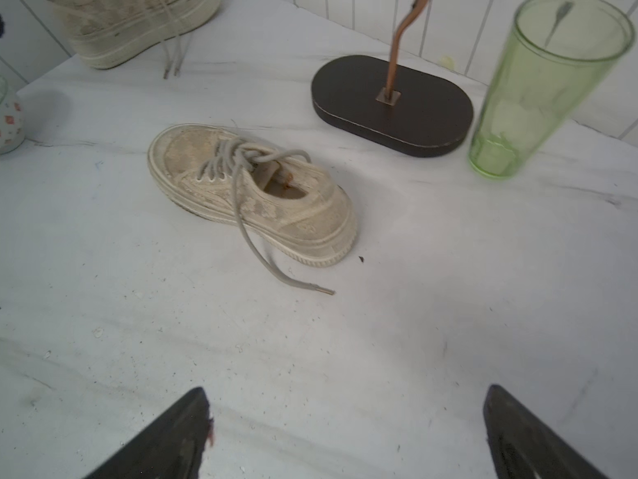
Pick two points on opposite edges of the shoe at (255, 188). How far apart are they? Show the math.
Actual span ~ 23.3 cm
Endpoints: (171, 127), (345, 254)
Span in the image = sqrt((345 - 171)**2 + (254 - 127)**2) = 215 px
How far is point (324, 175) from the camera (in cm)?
25.2
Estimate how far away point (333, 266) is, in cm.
28.9
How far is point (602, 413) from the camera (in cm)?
22.8
